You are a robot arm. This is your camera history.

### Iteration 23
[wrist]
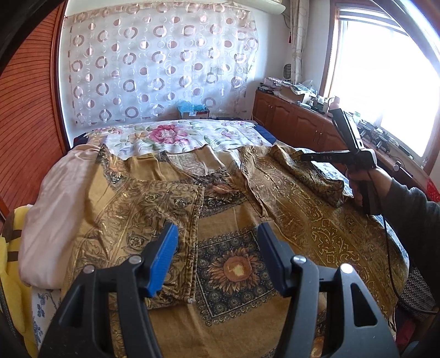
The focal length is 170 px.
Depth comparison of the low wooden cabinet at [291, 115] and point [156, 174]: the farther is the low wooden cabinet at [291, 115].

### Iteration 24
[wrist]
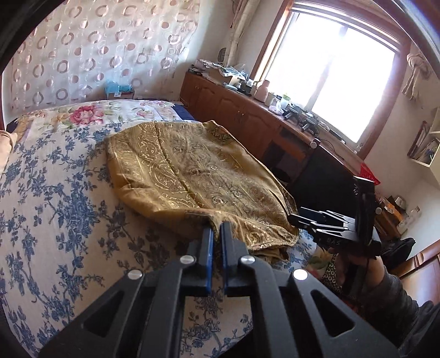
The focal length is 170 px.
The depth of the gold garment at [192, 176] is 0.3m.
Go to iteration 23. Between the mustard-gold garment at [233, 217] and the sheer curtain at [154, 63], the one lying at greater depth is the sheer curtain.
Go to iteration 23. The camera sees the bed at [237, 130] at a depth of 1.3m.
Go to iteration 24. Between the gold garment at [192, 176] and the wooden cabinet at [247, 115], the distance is 1.3m.
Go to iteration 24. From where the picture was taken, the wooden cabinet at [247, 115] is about 1.4m away.
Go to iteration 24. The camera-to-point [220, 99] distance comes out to 1.6m.
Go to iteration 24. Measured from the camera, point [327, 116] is 1.3m away.
